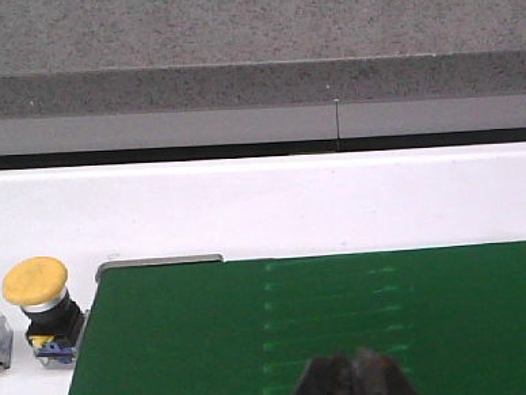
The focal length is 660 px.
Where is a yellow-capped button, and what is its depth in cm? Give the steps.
Pixel: (37, 281)
Endpoints: (4, 281), (65, 281)
Size in the image = 65 − 4 = 61 px
True size ≈ 3.6 cm
Distance = focal length × true size ÷ size in the image = 660 × 3.6 ÷ 61 = 39.0 cm
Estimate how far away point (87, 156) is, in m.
0.602
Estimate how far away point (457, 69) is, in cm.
54.4
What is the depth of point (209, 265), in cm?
42.0
